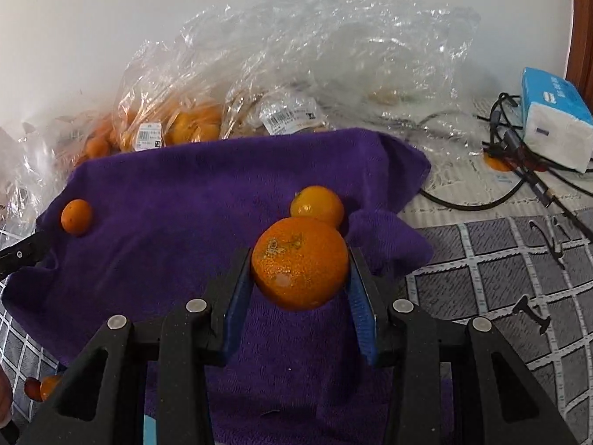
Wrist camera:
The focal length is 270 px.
the depth move for the towel at (188, 203) to reach the large orange at (299, 262), relative to the camera, is closer
Since the smaller orange at (317, 204) won't move, the towel at (188, 203) must go to the right in the image to meet it.
Which way the large orange at (299, 262) moves to reach the towel at (188, 203), left or right in the image: left.
toward the smaller orange at (317, 204), the camera-relative depth direction for the large orange at (299, 262): farther
